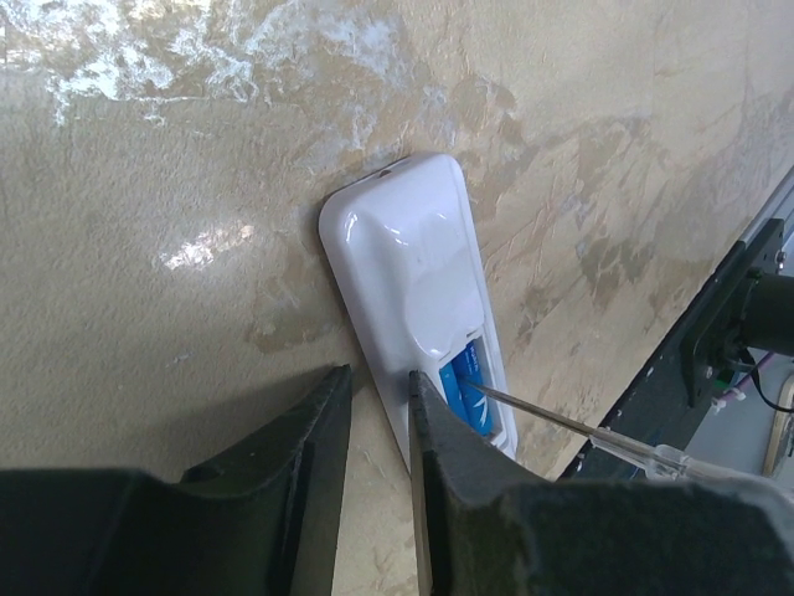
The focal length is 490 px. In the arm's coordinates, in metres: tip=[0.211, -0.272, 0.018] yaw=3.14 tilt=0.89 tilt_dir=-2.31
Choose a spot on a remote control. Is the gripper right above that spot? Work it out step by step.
Remote control: pixel (410, 267)
Going straight down, the gripper lands at: (378, 381)
Offset right in the image ≈ 0.003 m
Offset up in the image ≈ 0.036 m
Image right, in the arm's axes = (cos(yaw), sin(yaw)) = (cos(3.14), sin(3.14)) = (-1.000, 0.002)
Image up, in the arm's axes = (-sin(yaw), cos(yaw)) = (-0.002, -1.000)
Move = offset right * image right + offset up * image up = 0.003 * (-1.000, 0.002) + 0.036 * (-0.002, -1.000) = (-0.003, -0.036) m
New position = tip + move = (0.211, -0.272) + (-0.003, -0.036) = (0.208, -0.308) m
Distance to move = sqrt((-0.003)^2 + (-0.036)^2) = 0.036 m
Lined up (within 0.02 m)? 0.036 >= 0.02, so no
